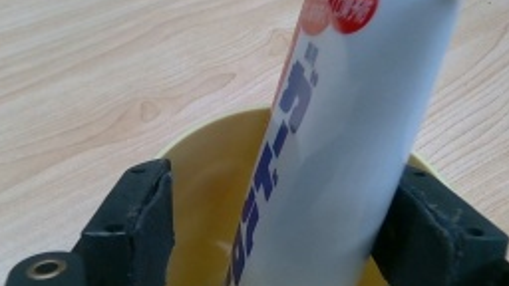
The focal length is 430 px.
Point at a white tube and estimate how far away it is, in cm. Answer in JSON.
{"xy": [380, 4], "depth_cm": 5.6}
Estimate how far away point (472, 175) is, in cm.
23.3
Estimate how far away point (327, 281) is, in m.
0.082
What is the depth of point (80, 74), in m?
0.258
